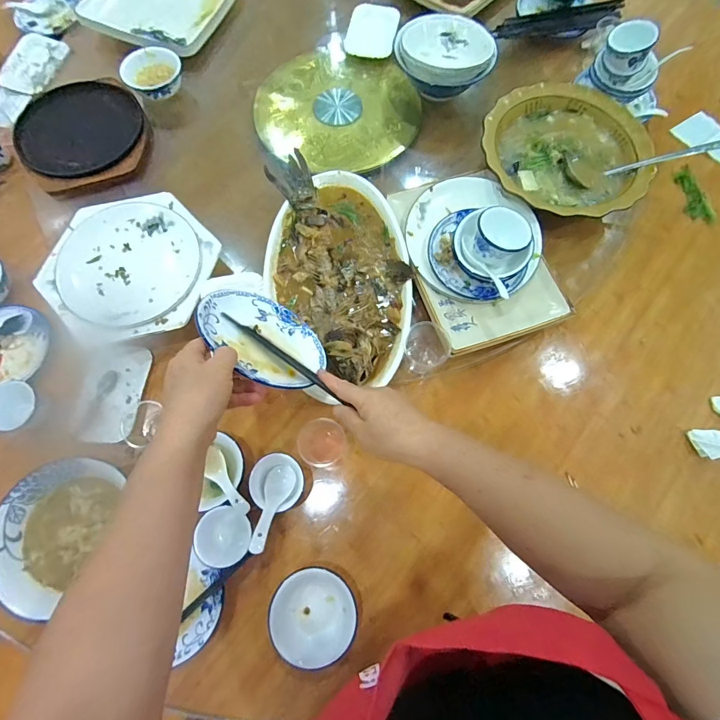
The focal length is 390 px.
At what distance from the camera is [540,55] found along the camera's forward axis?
2.671 ft

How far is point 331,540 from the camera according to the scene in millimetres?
560

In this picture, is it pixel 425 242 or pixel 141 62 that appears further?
pixel 141 62

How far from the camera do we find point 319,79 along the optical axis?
0.760 m

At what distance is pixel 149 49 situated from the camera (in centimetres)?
71.4

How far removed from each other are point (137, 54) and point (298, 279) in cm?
54.3

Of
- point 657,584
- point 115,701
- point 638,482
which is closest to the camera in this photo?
point 115,701

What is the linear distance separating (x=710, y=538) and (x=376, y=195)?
0.707 metres

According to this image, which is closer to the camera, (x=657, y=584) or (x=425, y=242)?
(x=657, y=584)

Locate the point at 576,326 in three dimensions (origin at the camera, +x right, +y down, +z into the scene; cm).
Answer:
(35.6, -5.5, 63.6)

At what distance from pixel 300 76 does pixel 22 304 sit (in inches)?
25.80

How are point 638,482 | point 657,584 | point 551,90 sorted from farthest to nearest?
point 551,90 → point 638,482 → point 657,584

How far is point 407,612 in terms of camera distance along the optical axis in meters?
0.519

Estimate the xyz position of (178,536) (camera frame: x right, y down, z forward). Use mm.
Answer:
(-139, 135, 296)

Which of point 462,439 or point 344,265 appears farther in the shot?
point 344,265

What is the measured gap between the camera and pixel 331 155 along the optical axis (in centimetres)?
72.8

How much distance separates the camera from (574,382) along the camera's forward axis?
61.5 centimetres

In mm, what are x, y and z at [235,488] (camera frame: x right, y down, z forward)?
(-174, 179, 539)

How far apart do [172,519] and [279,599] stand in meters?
0.288

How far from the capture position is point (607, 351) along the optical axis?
0.626 metres

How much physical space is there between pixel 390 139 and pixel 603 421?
615 millimetres

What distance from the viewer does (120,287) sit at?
60.1cm

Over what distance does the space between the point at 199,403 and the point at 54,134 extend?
0.705 metres
